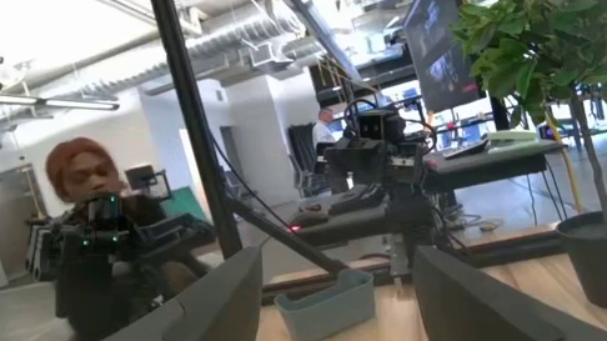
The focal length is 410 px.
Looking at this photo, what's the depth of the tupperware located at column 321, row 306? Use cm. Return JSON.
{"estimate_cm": 58.6}
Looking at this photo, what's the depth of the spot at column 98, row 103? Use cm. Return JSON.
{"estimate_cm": 510.7}
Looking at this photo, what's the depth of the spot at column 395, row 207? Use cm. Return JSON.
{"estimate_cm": 73.8}
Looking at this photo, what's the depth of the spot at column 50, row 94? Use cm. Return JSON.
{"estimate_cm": 476.9}
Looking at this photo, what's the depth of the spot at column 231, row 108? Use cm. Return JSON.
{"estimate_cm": 533.3}
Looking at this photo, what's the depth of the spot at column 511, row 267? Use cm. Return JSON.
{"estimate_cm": 67.7}
